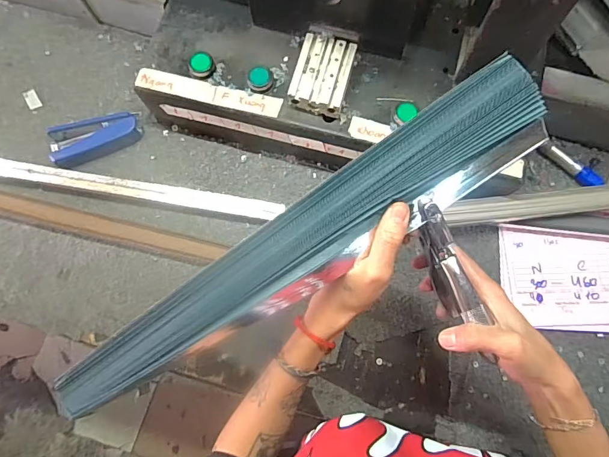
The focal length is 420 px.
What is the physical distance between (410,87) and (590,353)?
37.2 cm

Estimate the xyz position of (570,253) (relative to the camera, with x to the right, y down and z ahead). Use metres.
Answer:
(0.328, 0.031, 0.498)

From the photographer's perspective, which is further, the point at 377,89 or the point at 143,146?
the point at 143,146

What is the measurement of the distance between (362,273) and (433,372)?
241mm

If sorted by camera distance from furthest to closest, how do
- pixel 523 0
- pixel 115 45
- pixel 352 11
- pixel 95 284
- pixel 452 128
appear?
pixel 115 45
pixel 95 284
pixel 352 11
pixel 523 0
pixel 452 128

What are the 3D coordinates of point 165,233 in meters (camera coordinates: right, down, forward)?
(-0.172, 0.006, 0.532)

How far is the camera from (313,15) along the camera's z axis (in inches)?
18.56

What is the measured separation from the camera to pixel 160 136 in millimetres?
561

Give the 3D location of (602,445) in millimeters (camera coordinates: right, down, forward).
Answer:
(243, 177, 328)

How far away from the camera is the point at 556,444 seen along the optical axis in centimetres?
35.2

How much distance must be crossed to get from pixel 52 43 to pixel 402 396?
648 mm

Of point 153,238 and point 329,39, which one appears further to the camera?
point 153,238

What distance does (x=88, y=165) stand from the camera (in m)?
0.548

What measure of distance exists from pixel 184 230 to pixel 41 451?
1190 mm

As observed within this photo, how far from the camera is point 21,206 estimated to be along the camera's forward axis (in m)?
0.541

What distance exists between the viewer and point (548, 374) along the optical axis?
31.3cm

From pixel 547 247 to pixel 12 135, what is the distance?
696mm

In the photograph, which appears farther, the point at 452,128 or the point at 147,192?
the point at 147,192

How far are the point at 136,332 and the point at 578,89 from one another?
52.6 cm

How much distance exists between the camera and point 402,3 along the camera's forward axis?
45.4 centimetres

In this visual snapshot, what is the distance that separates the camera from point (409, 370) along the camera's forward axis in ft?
1.570

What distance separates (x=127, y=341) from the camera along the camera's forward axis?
0.323 m

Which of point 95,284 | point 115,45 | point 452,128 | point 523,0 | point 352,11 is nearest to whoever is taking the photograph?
point 452,128
